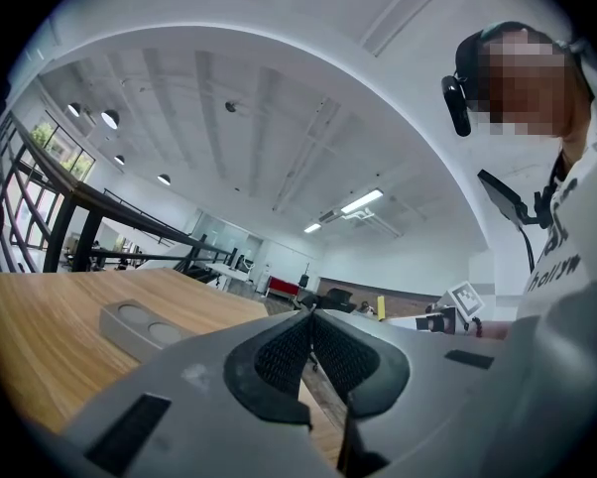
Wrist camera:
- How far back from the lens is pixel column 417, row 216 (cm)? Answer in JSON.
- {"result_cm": 284.5}
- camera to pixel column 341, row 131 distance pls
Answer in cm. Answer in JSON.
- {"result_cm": 224.2}
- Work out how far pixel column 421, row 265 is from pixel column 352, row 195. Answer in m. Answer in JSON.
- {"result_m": 2.304}
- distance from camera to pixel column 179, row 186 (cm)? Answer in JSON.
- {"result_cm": 497.9}
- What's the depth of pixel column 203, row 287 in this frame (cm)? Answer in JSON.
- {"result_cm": 95.8}
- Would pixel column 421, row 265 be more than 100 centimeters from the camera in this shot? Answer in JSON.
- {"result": true}
